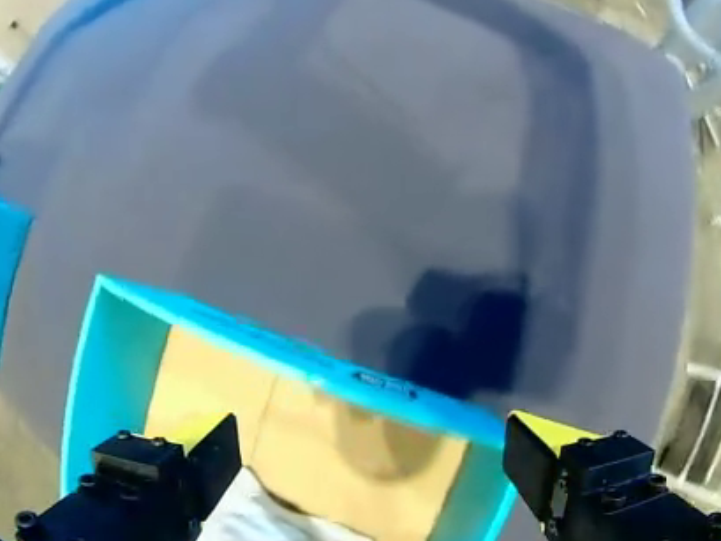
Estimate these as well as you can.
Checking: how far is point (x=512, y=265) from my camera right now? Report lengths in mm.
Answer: 372
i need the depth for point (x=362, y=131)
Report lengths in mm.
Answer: 421
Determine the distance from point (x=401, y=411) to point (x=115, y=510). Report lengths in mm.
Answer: 196
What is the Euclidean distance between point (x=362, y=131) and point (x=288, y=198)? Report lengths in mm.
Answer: 118
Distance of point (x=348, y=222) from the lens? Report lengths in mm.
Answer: 400
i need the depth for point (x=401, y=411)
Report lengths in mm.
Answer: 226
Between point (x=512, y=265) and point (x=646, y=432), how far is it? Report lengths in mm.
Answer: 270
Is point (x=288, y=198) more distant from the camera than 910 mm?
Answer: No.
